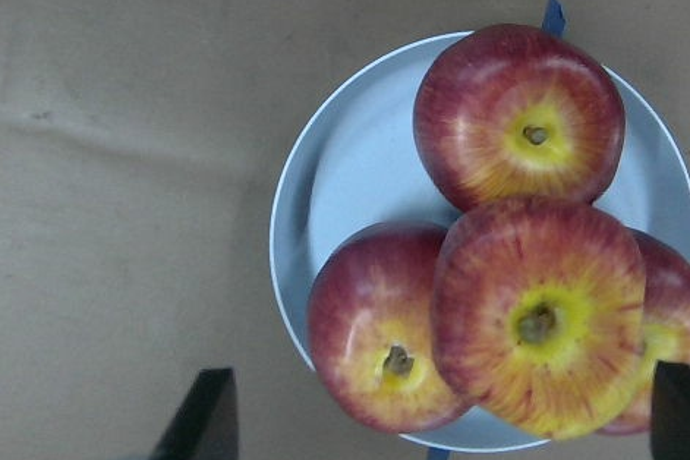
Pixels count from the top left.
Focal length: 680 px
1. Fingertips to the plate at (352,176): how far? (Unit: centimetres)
15.2 centimeters
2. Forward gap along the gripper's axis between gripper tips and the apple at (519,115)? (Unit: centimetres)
8.3 centimeters
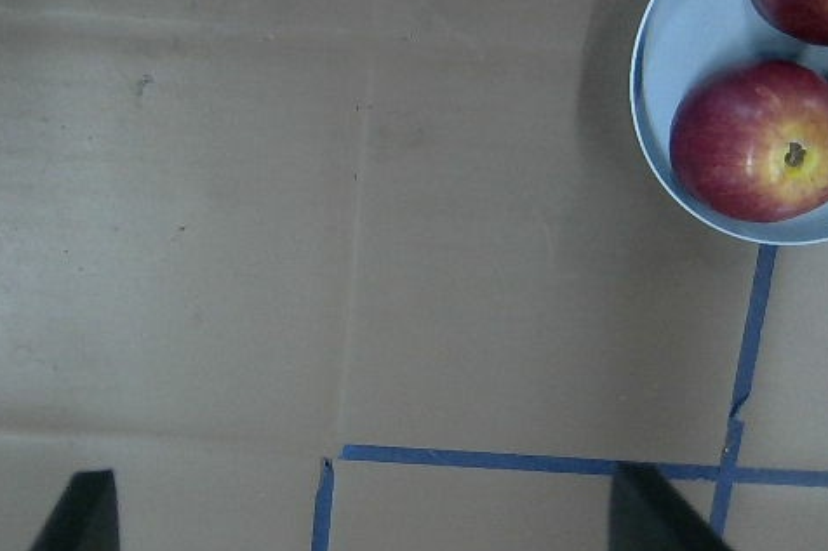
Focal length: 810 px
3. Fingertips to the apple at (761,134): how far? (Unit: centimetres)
30.7 centimeters
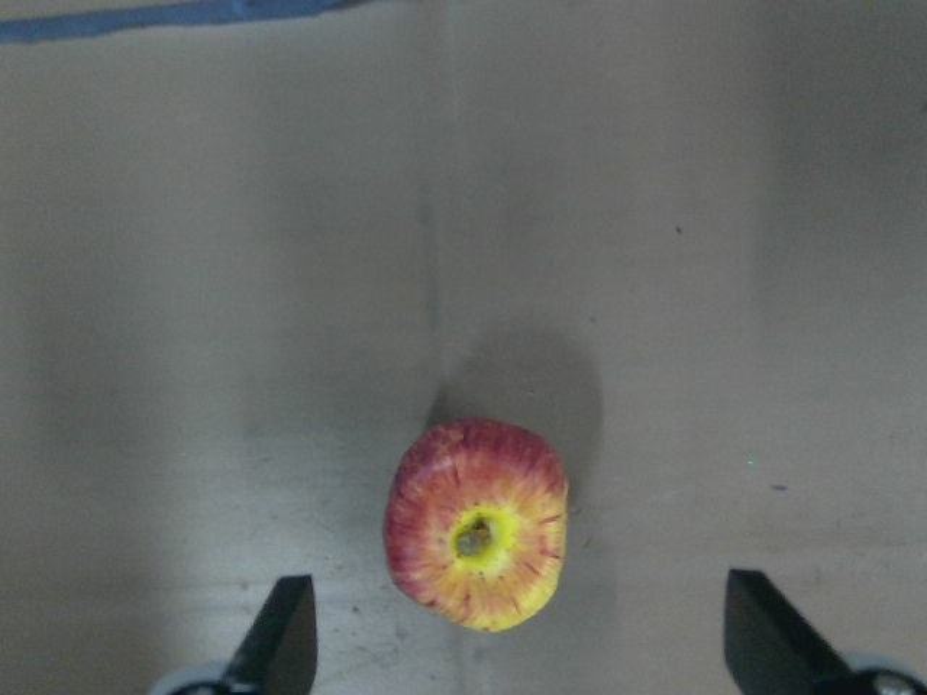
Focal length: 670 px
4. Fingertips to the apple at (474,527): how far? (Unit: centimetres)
6.3 centimeters
